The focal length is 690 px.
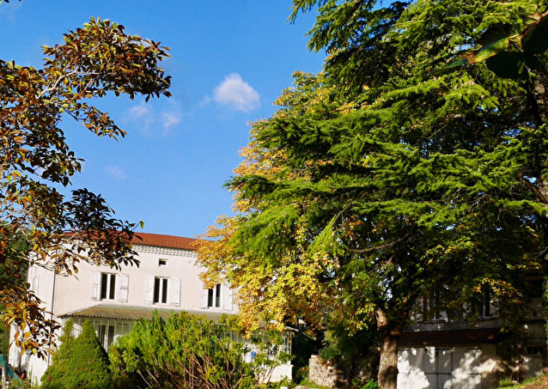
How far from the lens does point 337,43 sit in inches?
746

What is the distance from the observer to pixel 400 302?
82.3 feet

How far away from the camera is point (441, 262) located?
20.5 metres

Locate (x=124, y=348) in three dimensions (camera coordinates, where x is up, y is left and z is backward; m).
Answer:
(-3.68, 3.64, -16.32)

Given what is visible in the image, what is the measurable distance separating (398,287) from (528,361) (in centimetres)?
1182

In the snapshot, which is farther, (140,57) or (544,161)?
(544,161)

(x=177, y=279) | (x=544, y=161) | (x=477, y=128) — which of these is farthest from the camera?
(x=177, y=279)

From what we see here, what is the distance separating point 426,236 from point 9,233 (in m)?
13.3

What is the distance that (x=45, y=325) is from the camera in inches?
235

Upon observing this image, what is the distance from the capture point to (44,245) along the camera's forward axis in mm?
6117

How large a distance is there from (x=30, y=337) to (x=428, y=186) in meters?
11.1

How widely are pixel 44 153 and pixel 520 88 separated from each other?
45.9 feet

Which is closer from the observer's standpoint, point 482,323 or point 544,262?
point 544,262

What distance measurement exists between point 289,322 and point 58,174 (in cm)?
2273

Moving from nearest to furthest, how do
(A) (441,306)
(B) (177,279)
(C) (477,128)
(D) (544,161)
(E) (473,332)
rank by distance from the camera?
(D) (544,161) < (C) (477,128) < (A) (441,306) < (E) (473,332) < (B) (177,279)

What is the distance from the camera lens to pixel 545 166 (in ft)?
51.8

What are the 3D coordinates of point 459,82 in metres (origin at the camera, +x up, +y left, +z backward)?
(2.57, -4.17, -16.15)

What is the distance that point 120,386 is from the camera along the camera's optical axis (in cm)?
1565

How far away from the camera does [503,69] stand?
1.98 m

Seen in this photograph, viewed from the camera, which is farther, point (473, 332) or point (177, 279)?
point (177, 279)

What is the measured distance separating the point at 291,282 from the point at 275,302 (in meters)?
1.01

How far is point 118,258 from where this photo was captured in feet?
21.9

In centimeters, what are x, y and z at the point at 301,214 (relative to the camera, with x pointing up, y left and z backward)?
(-47, -62, -1696)
